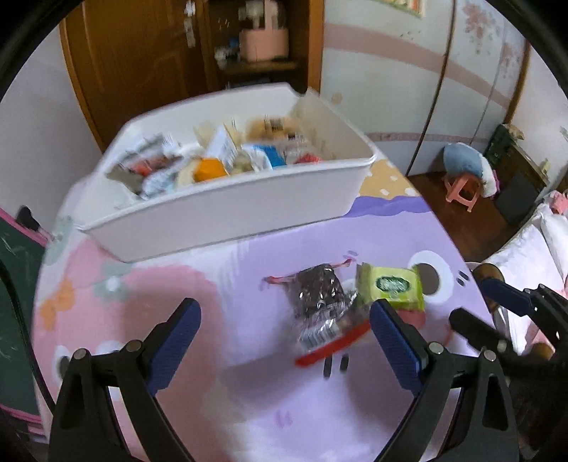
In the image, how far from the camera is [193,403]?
5.49 inches

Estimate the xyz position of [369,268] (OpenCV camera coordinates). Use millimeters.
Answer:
(81, 26, 194)

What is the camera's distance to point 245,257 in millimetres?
221

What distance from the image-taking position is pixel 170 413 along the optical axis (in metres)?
0.131

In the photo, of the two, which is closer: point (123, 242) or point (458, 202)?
point (123, 242)

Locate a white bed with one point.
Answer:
[528, 256]

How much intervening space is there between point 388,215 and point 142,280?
0.302 metres

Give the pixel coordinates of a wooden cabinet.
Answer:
(149, 60)

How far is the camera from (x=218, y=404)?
14.1 centimetres

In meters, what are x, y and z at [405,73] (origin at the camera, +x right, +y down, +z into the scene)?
(0.566, -0.772, 0.660)

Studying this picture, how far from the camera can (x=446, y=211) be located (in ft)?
3.800

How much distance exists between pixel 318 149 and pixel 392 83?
0.838 metres

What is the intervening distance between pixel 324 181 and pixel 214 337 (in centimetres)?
16.9

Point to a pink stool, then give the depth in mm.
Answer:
(464, 192), 1183 mm

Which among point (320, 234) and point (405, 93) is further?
point (405, 93)

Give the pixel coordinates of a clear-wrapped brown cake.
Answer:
(318, 301)

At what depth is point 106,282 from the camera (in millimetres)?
203

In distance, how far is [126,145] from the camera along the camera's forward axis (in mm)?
256

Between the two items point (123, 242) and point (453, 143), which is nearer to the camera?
point (123, 242)

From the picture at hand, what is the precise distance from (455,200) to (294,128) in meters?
1.556

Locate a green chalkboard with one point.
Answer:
(18, 284)

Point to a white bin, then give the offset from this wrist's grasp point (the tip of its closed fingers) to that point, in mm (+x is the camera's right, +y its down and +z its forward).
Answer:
(228,209), offset (-48, -63, 56)

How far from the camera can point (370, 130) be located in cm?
92.5
